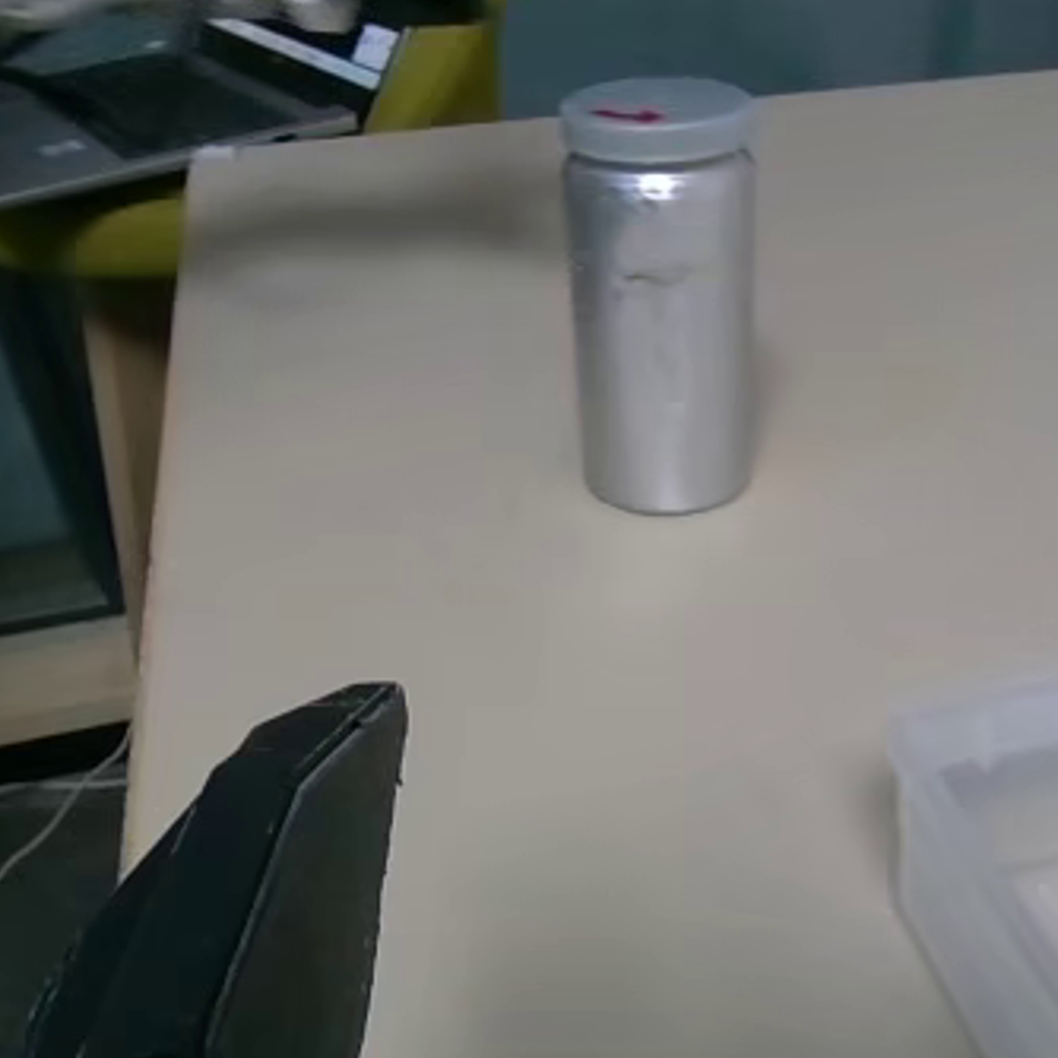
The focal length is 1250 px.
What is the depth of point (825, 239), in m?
0.579
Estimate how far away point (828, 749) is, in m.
0.281
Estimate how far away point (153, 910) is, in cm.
8.7
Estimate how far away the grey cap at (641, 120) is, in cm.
32.9
